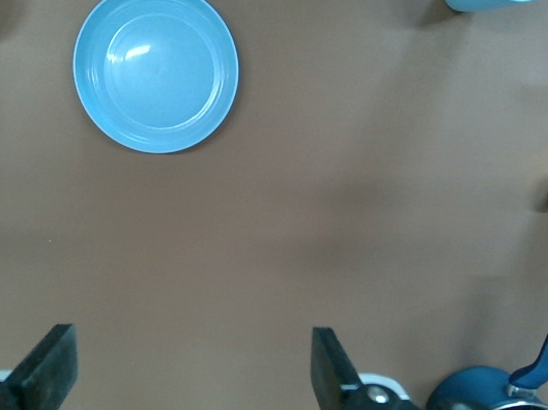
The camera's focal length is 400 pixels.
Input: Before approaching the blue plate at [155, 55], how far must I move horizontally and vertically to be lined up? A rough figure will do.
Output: Left 7 centimeters / up 19 centimeters.
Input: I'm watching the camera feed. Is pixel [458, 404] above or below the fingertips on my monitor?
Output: Below.
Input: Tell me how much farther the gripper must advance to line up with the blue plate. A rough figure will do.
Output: 36 centimeters.
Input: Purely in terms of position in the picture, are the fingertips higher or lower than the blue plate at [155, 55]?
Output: Lower.
